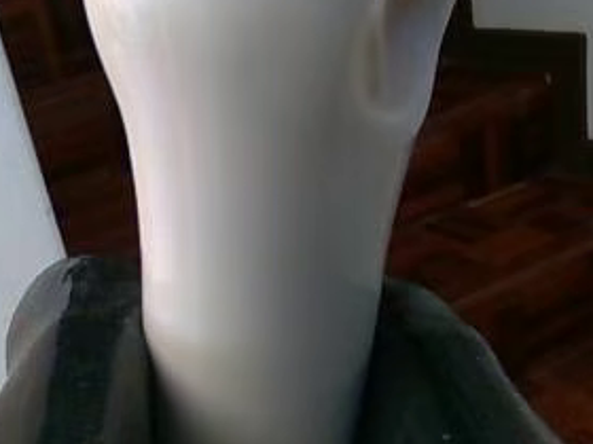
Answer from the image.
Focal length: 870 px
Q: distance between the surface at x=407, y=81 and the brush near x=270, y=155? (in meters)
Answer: 0.013 metres
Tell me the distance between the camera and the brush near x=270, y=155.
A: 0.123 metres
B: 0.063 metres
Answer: B
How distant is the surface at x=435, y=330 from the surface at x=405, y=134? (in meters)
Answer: 0.018 metres
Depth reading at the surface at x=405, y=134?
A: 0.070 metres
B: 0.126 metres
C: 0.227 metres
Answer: A
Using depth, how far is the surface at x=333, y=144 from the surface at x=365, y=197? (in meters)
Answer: 0.007 metres
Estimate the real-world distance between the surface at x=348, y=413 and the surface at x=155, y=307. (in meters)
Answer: 0.020 metres
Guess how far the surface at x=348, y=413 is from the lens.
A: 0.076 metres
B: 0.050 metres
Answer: A
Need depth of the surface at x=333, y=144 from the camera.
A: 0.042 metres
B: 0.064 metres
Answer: B
